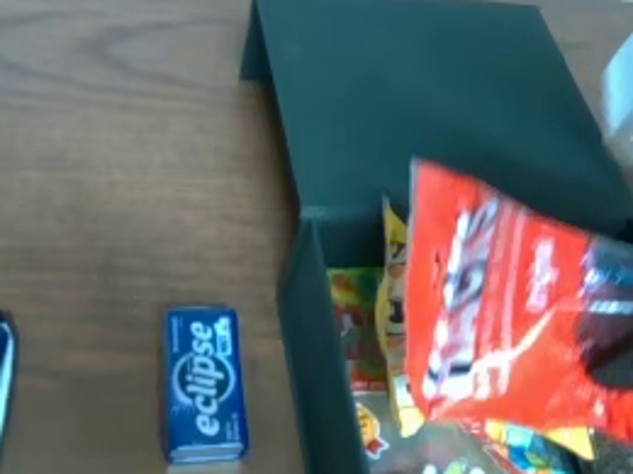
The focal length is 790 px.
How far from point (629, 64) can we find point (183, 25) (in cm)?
41.8

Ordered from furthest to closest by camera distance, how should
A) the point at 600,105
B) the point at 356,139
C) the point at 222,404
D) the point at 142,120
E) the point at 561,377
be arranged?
1. the point at 600,105
2. the point at 142,120
3. the point at 356,139
4. the point at 222,404
5. the point at 561,377

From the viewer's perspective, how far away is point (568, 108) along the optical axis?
0.489m

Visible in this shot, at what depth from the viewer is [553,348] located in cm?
28.4

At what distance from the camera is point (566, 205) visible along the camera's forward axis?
1.438 ft

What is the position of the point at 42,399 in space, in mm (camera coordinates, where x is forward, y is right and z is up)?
(398, -137, -82)

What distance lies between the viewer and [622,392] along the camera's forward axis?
11.14 inches

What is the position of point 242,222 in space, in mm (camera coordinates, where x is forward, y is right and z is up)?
(488, -45, 9)

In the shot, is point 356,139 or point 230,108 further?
point 230,108

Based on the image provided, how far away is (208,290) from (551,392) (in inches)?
8.77

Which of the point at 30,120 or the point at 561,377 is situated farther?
the point at 30,120

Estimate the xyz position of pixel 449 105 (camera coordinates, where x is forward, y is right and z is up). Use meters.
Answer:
(0.466, 0.078, 0.077)

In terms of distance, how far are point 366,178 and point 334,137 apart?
0.032 m

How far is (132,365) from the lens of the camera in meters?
0.419

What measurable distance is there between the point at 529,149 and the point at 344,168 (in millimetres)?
117

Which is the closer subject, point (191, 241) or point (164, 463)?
point (164, 463)

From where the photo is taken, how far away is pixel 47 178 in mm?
475

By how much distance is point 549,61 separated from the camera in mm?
513

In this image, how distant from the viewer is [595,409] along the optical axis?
0.969 feet

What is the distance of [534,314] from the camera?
281mm

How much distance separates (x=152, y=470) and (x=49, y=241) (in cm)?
14.6

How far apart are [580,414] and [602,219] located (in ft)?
0.571

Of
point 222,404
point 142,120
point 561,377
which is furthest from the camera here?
point 142,120
